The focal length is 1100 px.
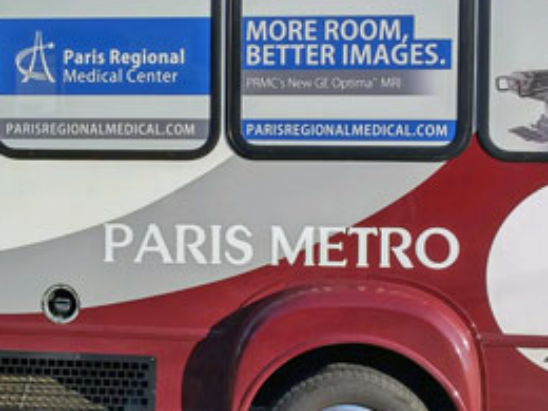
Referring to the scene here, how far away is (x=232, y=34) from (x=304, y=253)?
3.10 feet

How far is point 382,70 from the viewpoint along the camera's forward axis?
4.46 metres

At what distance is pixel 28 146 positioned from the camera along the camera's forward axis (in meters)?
4.56

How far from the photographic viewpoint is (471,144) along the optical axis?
444 cm

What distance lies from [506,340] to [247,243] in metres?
1.10

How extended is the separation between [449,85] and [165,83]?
3.78 ft

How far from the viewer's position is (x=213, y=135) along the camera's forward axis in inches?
177

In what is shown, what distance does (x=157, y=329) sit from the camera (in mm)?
4565

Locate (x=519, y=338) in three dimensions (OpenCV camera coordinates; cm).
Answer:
(97, 53, 446)

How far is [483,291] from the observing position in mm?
4467

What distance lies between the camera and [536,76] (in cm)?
441

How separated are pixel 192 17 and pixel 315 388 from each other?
5.22 ft

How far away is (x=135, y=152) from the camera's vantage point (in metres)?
4.52

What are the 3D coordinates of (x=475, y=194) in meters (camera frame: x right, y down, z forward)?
(0.80, -0.04, 4.44)

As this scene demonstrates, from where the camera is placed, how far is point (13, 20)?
14.9 ft

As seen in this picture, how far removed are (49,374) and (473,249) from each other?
184 cm

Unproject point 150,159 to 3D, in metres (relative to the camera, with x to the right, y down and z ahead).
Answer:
(-0.51, -0.19, 4.52)

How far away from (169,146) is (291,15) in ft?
2.40
